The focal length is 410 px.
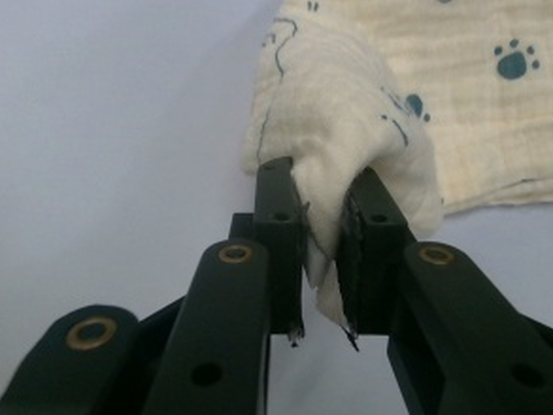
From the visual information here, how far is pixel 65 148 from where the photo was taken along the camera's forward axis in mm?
166

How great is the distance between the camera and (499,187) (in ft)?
0.544

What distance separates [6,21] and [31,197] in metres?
0.082

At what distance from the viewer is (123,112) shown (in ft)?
0.560

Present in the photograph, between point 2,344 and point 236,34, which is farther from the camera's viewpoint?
point 236,34

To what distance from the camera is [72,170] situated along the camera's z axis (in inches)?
6.47

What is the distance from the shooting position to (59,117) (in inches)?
6.66

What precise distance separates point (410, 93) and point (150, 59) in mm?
113

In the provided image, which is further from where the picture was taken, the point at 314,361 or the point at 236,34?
the point at 236,34

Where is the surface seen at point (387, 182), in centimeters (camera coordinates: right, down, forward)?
(3.5, -0.8, 12.7)

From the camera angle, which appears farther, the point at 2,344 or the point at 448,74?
the point at 448,74

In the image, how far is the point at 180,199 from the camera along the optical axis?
0.535 ft

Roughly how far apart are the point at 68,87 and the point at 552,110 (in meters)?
0.207

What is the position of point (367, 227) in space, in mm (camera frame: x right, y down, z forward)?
(18, 4, 82)

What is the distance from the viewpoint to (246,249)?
8.0 centimetres

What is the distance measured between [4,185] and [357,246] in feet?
0.480

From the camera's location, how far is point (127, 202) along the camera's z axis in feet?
0.531

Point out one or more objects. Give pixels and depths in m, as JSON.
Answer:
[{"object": "cloth", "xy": [491, 82], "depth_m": 0.176}]
